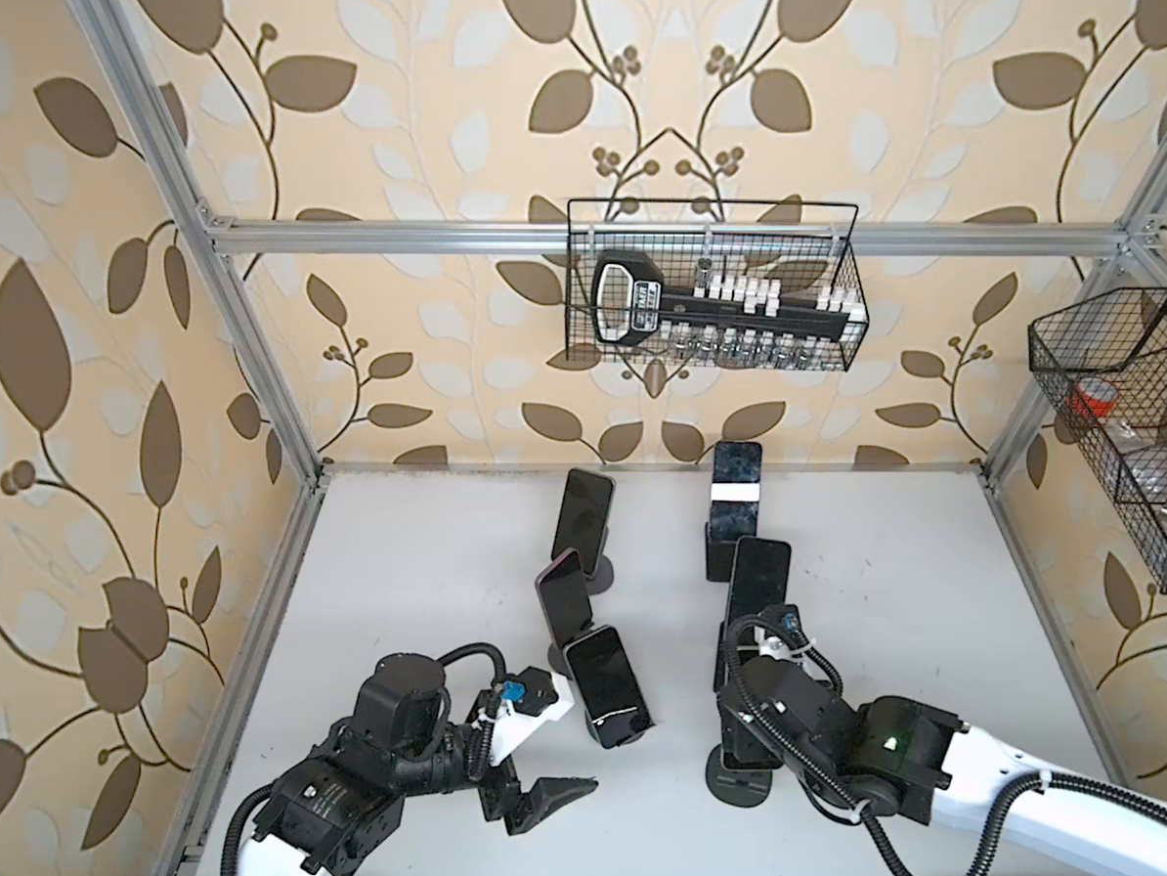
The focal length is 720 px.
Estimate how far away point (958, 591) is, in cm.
107.6
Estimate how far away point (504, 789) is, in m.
0.609
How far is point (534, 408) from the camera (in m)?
1.184
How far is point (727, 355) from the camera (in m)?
0.905
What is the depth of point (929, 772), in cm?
50.5
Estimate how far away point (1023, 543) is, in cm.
118.8
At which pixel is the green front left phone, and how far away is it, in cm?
(610, 690), 87.2 cm
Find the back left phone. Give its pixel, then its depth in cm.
(585, 503), 101.4 cm
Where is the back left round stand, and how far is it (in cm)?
(600, 580), 107.5 cm
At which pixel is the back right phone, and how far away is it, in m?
(737, 467), 1.033 m
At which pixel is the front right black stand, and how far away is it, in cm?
(733, 786), 84.1 cm
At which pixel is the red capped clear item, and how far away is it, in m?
(1094, 397), 0.894 m
